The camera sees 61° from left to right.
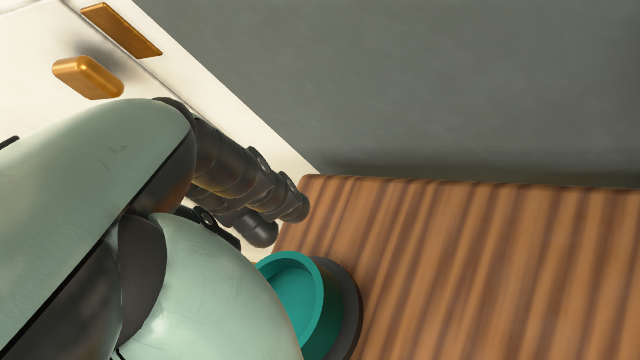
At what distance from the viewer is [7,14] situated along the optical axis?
30.60 inches

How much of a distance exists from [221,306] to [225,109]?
2.512 ft

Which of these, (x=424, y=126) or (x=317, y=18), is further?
(x=424, y=126)

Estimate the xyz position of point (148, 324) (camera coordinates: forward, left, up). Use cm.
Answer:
(8.4, 2.6, -2.2)

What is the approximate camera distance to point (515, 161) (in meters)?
0.66

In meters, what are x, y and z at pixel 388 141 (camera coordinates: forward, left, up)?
(0.726, -0.091, 0.051)

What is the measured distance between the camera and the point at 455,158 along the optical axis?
0.71 m

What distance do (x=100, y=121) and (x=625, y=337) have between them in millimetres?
529

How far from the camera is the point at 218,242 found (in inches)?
3.78

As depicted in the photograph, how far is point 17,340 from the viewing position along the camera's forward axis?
61 millimetres

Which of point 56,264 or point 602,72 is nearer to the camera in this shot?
point 56,264

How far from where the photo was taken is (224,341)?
9.0 centimetres

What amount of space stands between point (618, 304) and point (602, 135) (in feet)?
0.55

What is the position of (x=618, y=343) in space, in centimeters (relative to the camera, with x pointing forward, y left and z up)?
(49.7, -27.1, -14.8)

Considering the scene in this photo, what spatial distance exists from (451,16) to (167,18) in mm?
335

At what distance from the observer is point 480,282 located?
1.956 ft

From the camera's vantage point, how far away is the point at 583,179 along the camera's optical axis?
647 millimetres

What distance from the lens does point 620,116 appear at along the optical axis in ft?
1.71

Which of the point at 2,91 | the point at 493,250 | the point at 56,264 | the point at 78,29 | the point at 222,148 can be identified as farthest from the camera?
the point at 2,91

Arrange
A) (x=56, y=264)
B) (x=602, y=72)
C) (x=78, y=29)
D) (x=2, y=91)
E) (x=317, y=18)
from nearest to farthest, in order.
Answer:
(x=56, y=264)
(x=602, y=72)
(x=317, y=18)
(x=78, y=29)
(x=2, y=91)

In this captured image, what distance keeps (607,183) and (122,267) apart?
0.66m

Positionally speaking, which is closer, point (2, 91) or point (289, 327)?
point (289, 327)
